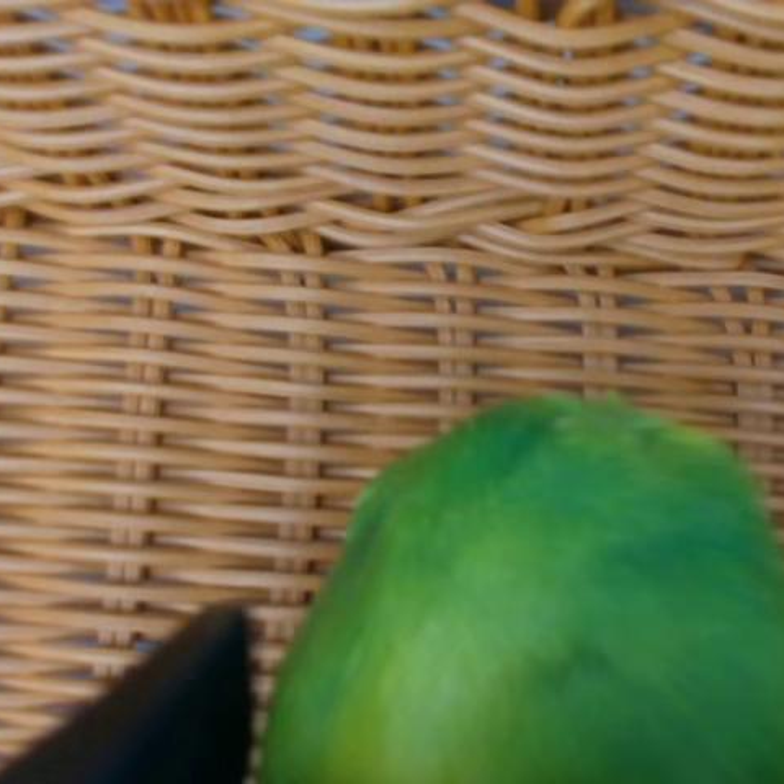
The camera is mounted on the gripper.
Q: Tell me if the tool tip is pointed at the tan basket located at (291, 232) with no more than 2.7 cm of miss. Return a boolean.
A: False
